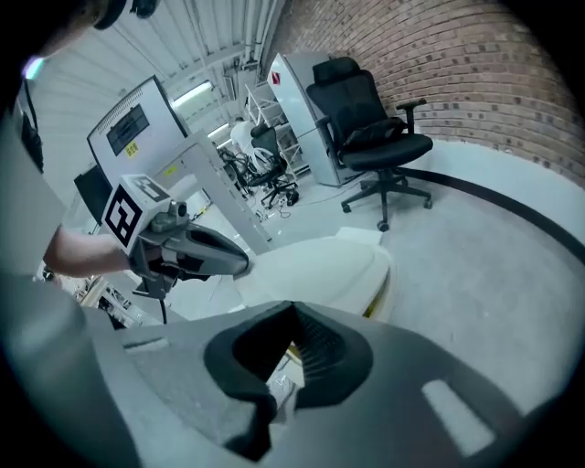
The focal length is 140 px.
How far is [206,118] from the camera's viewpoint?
297.5 cm

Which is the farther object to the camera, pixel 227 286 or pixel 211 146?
pixel 227 286

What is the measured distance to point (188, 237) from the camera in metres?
0.158

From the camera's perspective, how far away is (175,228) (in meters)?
0.157

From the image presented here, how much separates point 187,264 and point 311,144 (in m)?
1.623

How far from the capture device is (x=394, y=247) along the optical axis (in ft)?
2.130

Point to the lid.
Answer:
(320, 265)

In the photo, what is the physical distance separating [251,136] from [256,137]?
114mm

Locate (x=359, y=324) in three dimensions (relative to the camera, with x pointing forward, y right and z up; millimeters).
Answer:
(68, 39, -52)

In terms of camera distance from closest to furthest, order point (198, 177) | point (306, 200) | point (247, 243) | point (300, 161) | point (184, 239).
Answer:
point (184, 239) < point (198, 177) < point (247, 243) < point (306, 200) < point (300, 161)

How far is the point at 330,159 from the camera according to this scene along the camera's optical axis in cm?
128.7

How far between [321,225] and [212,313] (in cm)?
107.7

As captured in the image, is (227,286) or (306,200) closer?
(227,286)

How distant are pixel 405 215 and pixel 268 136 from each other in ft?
6.323

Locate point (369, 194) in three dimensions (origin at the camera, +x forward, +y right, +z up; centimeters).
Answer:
(93.2, 56.5, 30.1)

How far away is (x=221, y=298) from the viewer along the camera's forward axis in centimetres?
92.8

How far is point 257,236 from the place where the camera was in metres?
0.412

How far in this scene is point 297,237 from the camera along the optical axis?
1122mm
